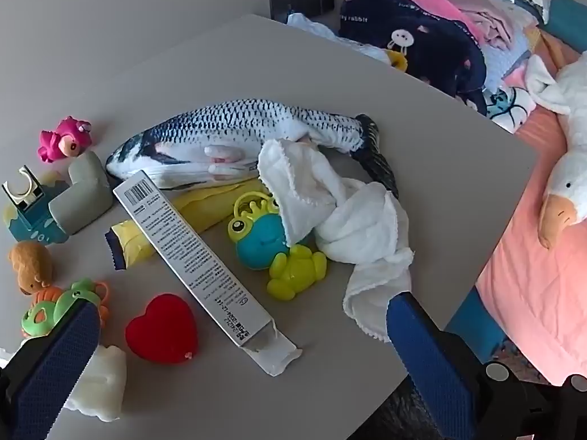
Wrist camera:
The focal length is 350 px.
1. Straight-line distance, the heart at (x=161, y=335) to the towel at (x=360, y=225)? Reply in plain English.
Straight-line distance, the heart at (x=161, y=335) to the towel at (x=360, y=225): 14.3 centimetres.
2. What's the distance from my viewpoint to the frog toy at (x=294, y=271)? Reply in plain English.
The scene depth at the frog toy at (x=294, y=271) is 22.6 centimetres.
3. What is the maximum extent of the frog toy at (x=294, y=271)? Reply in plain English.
The longest side of the frog toy at (x=294, y=271) is approximately 4.4 centimetres.
